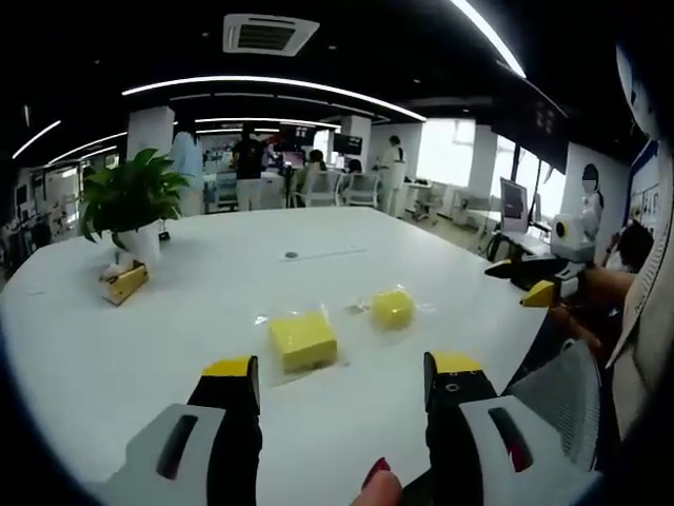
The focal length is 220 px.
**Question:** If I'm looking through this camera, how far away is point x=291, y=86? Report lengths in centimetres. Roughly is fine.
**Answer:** 397 cm from the camera.

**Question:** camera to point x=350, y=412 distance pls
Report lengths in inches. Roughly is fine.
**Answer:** About 9 in.

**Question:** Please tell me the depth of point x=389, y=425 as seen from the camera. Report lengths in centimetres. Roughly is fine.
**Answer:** The camera is 21 cm from point x=389, y=425.

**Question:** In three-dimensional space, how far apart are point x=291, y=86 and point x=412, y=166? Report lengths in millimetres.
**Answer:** My estimate is 3755 mm.

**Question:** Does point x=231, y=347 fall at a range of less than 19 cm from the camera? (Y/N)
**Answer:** N

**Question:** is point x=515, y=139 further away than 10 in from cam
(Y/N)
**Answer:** Y

